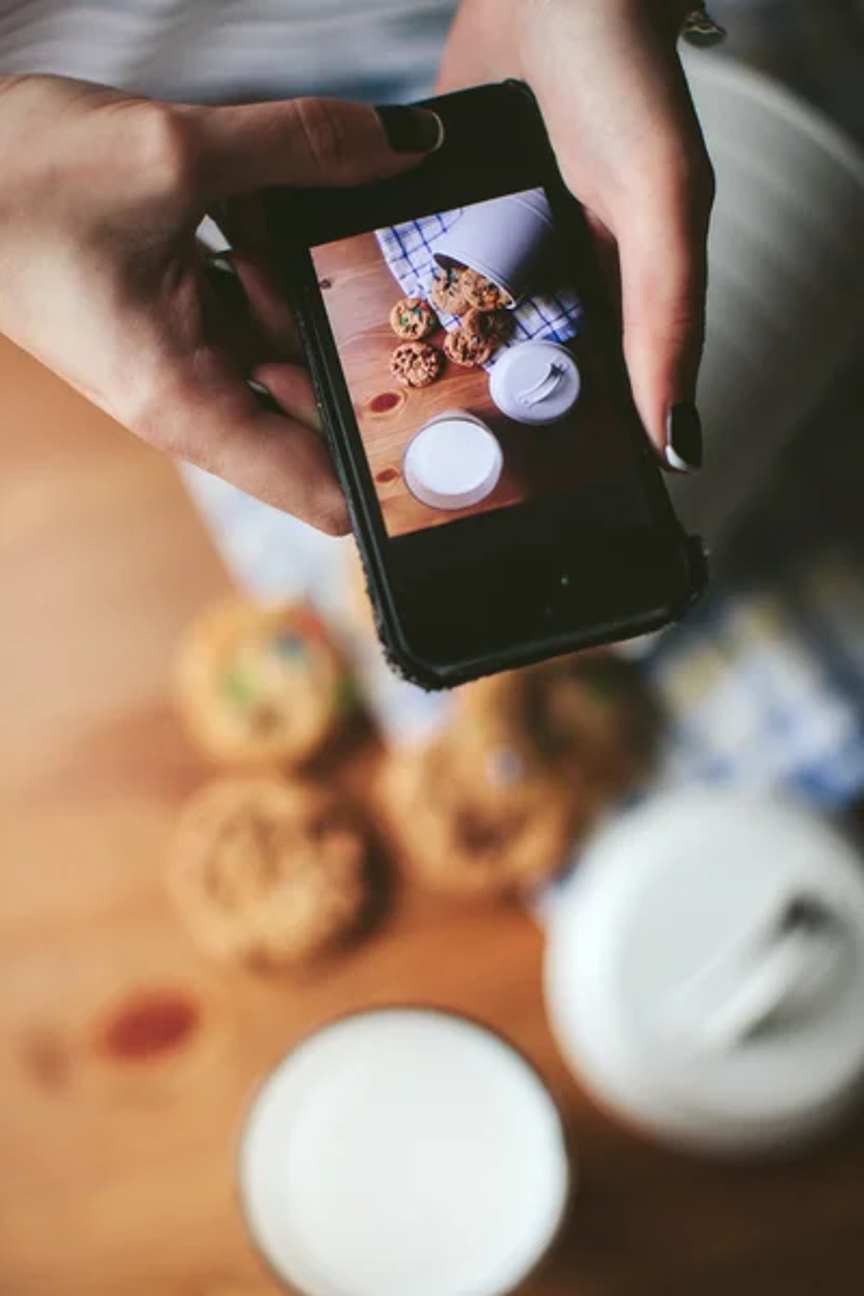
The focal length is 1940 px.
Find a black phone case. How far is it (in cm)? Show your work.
Position in the image: (361, 489)
Edges: (426, 100), (482, 675)
Size in pixels = √((482 − 426)² + (675 − 100)²) = 578 px
Physical size ≈ 11.8 cm
Depth = focal length × physical size / size in pixels = 1940 × 11.8 / 578 = 39.6 cm
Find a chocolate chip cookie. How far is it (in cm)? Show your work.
Position in the image: (268, 871)
Edges: (173, 849), (366, 893)
Size in pixels = √((366 − 173)² + (893 − 849)²) = 198 px
Physical size ≈ 5.8 cm
Depth = focal length × physical size / size in pixels = 1940 × 5.8 / 198 = 56.8 cm
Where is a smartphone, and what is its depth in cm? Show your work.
Position in the image: (480, 402)
Edges: (424, 104), (545, 657)
Size in pixels = √((545 − 424)² + (657 − 104)²) = 566 px
Physical size ≈ 11.5 cm
Depth = focal length × physical size / size in pixels = 1940 × 11.5 / 566 = 39.4 cm
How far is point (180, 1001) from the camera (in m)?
0.58
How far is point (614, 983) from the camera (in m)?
0.53
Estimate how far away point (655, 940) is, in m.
0.53
